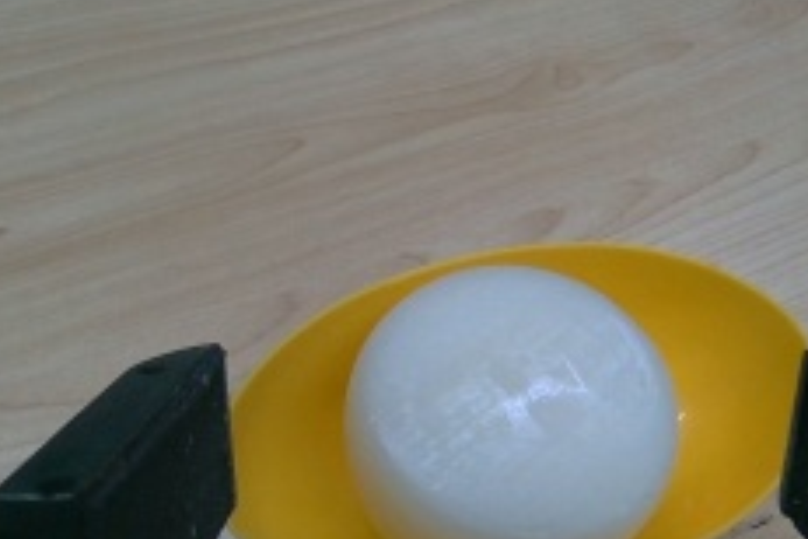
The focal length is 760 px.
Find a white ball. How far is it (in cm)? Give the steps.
Position in the image: (512, 411)
Edge pixels: (352, 450), (678, 404)
Apparent size = sqrt((678 - 352)^2 + (450 - 404)^2) = 329 px
Real size: about 6.3 cm
Depth = focal length * real size / apparent size = 760 * 6.3 / 329 = 14.6 cm
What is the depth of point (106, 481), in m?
0.067
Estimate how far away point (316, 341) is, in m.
0.161
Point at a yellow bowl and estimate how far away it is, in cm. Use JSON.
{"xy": [725, 334], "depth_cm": 17.4}
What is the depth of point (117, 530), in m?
0.068
